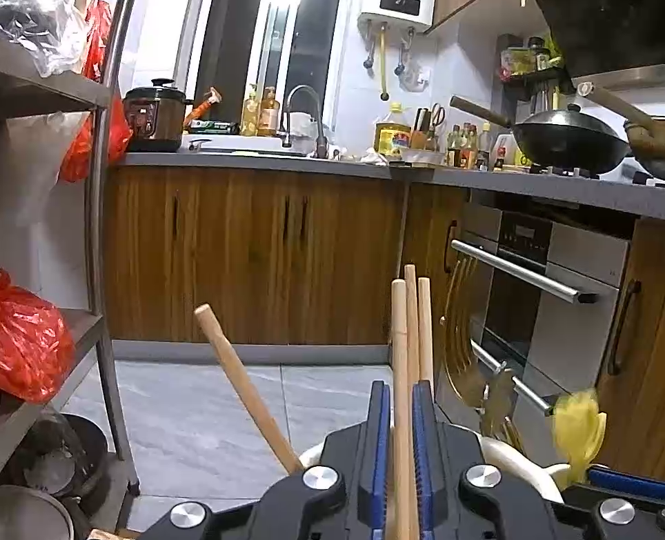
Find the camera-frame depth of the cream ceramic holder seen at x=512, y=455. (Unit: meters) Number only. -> 0.12
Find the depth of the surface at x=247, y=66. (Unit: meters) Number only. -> 1.98
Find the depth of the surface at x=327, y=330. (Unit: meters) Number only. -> 1.62
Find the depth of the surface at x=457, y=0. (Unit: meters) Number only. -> 1.51
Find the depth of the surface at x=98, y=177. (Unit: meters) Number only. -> 0.70
